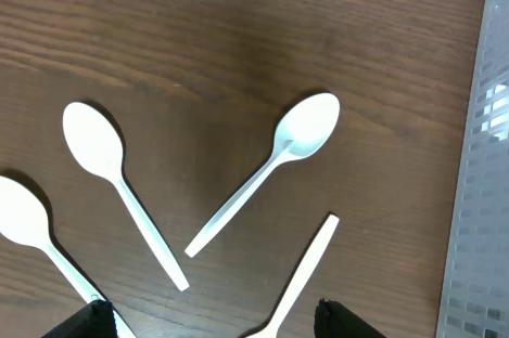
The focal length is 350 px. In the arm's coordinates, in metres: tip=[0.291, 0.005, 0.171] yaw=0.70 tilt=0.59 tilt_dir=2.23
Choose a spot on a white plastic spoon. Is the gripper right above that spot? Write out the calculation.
White plastic spoon: pixel (308, 122)
Going straight down, the gripper lands at: (204, 269)
Error right in the image: about 0.080 m
Error up in the image: about 0.115 m
Image right, in the arm's axes = (cos(yaw), sin(yaw)) = (cos(0.70), sin(0.70)) = (0.765, 0.644)
Image up, in the arm's axes = (-sin(yaw), cos(yaw)) = (-0.644, 0.765)
Move = error right * image right + error up * image up = 0.080 * (0.765, 0.644) + 0.115 * (-0.644, 0.765) = (-0.013, 0.139) m
Goal = tip + move = (0.291, 0.005) + (-0.013, 0.139) = (0.278, 0.144) m
Distance to move = sqrt((-0.013)^2 + 0.139^2) = 0.140 m
Lined up (within 0.02 m)? 0.140 >= 0.02, so no
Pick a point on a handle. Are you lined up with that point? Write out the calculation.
Handle: pixel (149, 231)
Going straight down, the gripper lands at: (204, 269)
Error right in the image: about -0.044 m
Error up in the image: about 0.030 m
Image right, in the arm's axes = (cos(yaw), sin(yaw)) = (cos(0.70), sin(0.70)) = (0.765, 0.644)
Image up, in the arm's axes = (-sin(yaw), cos(yaw)) = (-0.644, 0.765)
Move = error right * image right + error up * image up = -0.044 * (0.765, 0.644) + 0.030 * (-0.644, 0.765) = (-0.053, -0.005) m
Goal = tip + move = (0.291, 0.005) + (-0.053, -0.005) = (0.238, 0.000) m
Distance to move = sqrt((-0.053)^2 + (-0.005)^2) = 0.053 m
Lined up (within 0.02 m)? 0.053 >= 0.02, so no
